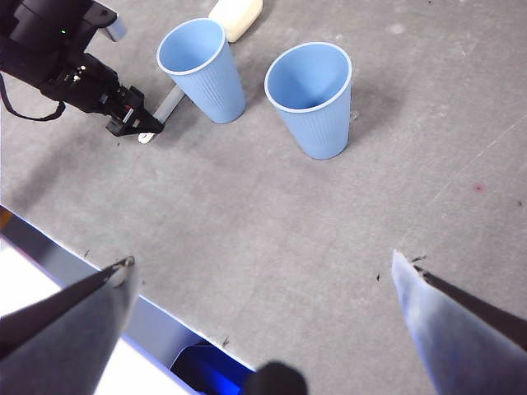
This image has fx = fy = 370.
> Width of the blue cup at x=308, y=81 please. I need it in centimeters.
Approximately 7.8 cm.
